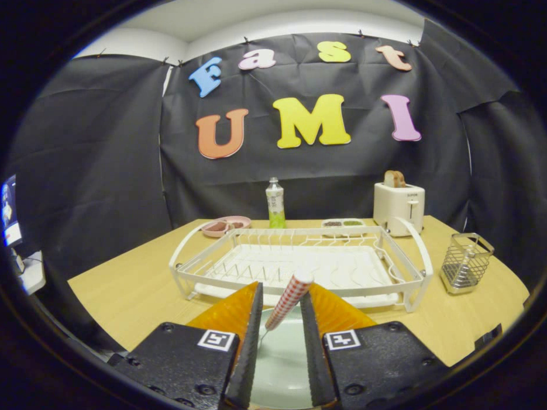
pixel (242, 83)–pixel (288, 248) distance (centimeters):
102.4
estimated depth of pixel (402, 246) (centimeters):
42.0
pixel (242, 83) range from camera (centimeters):
85.2
pixel (331, 334) depth (centimeters):
6.1
pixel (250, 188) camera range (centimeters):
93.9
pixel (128, 194) range from camera (centimeters):
75.7
